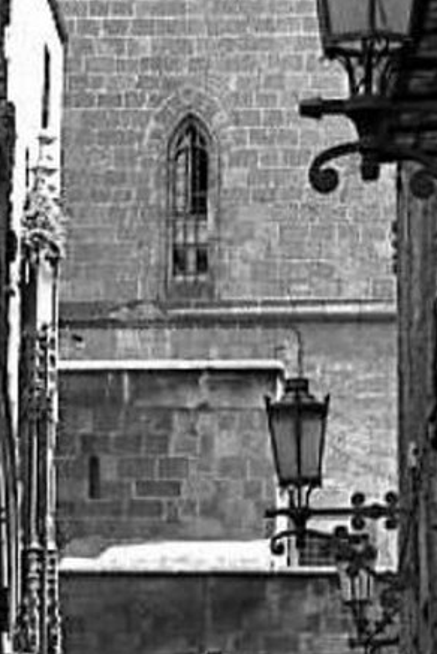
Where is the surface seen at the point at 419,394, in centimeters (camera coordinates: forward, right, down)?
(1739, 126, 42)

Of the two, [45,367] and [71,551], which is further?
[71,551]

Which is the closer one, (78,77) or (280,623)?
(280,623)

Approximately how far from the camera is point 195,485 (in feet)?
114

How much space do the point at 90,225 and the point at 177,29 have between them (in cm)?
311

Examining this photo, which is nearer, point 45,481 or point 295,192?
point 45,481

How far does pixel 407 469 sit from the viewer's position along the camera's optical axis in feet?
62.0

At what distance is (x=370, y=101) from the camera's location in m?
7.75

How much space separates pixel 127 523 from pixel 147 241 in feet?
17.3

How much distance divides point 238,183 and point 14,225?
38.9 ft

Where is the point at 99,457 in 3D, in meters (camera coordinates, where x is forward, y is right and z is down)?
(34.80, -1.49, 1.63)

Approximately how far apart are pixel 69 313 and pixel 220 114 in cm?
356

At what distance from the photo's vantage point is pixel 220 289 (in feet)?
125

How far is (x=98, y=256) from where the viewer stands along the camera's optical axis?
38306mm

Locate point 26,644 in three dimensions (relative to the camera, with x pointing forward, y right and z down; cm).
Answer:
(2661, -185, 305)

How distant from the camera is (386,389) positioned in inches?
1489

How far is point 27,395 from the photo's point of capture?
27.5 metres

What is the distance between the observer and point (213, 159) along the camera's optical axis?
3871 centimetres

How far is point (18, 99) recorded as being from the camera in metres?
28.4

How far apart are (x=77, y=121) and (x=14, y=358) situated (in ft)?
39.9

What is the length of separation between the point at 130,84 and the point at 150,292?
300 cm
